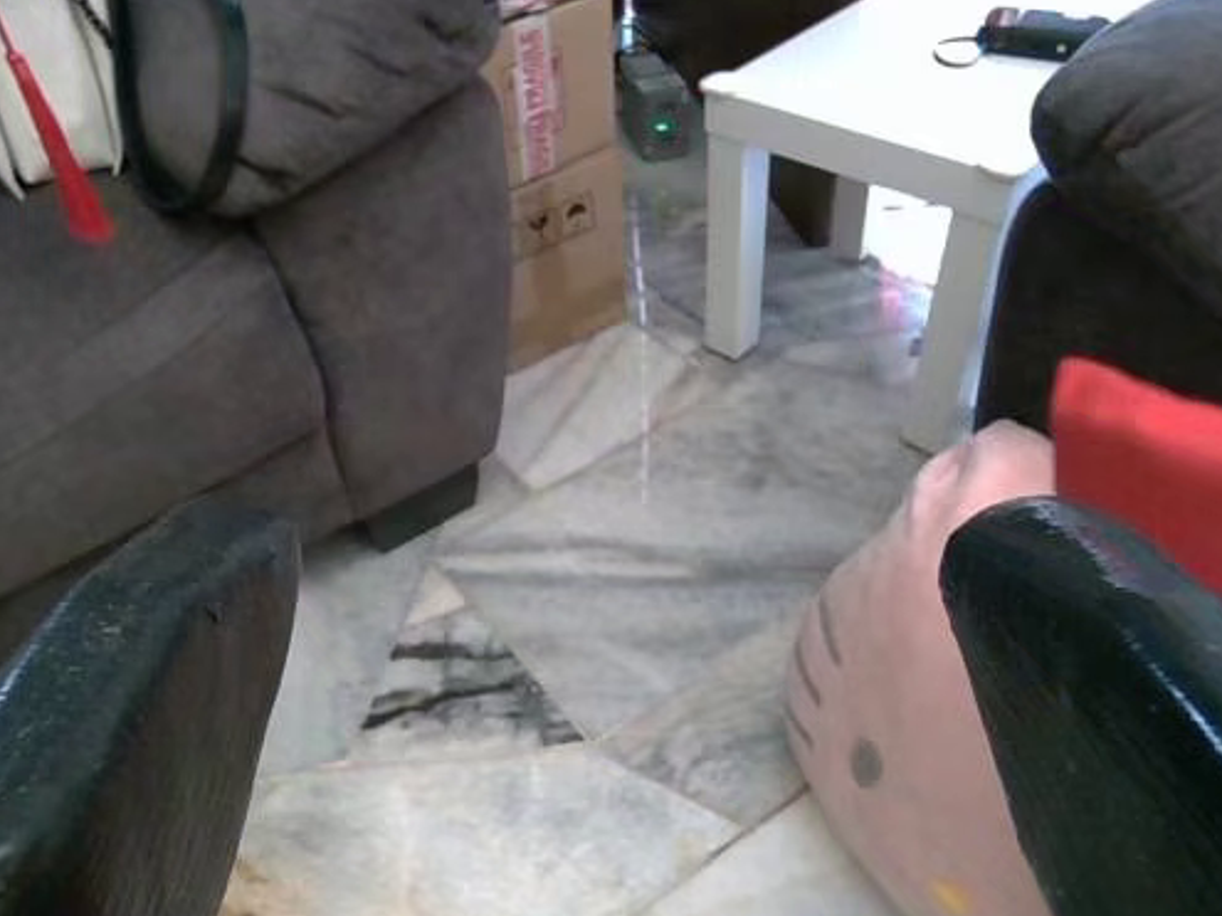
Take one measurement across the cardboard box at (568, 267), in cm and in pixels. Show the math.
Physical span ≈ 22.6 cm
Endpoints: (567, 345), (570, 167)
Span in pixels = √((570 - 567)² + (345 - 167)²) = 178 px
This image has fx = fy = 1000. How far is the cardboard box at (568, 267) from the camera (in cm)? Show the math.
Depth = focal length · physical span / span in pixels = 1000 · 22.6 / 178 = 127.0 cm
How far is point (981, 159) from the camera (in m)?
0.876
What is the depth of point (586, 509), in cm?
109.6
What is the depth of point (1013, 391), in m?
0.700
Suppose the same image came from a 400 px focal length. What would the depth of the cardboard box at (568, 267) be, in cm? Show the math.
Depth = focal length · physical span / span in pixels = 400 · 22.6 / 178 = 50.8 cm
